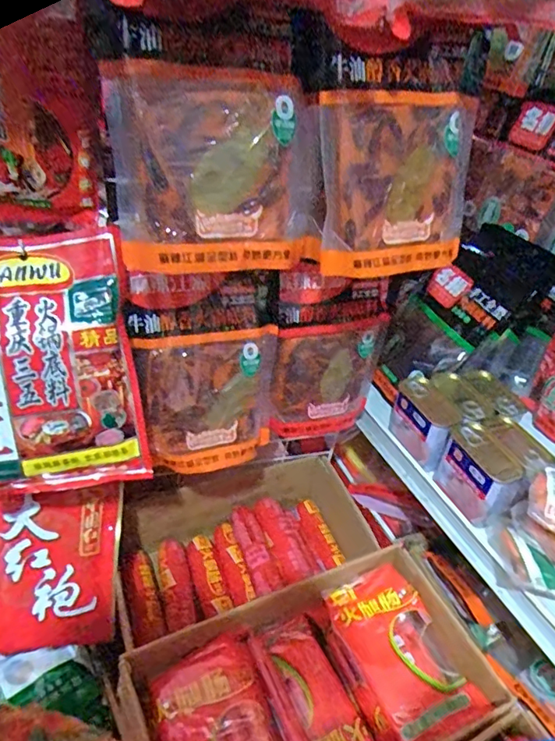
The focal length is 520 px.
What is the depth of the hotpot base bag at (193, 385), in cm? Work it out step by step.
Edge pixels: (202, 274), (202, 474)
Actual size ≈ 22.3 cm
Size in pixels = 474 − 274 = 200 px
Depth = focal length × actual size ÷ size in pixels = 520 × 22.3 ÷ 200 = 58.0 cm
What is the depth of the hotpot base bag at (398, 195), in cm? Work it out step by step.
Edge pixels: (398, 90), (398, 274)
Actual size ≈ 17.4 cm
Size in pixels = 274 − 90 = 184 px
Depth = focal length × actual size ÷ size in pixels = 520 × 17.4 ÷ 184 = 49.2 cm
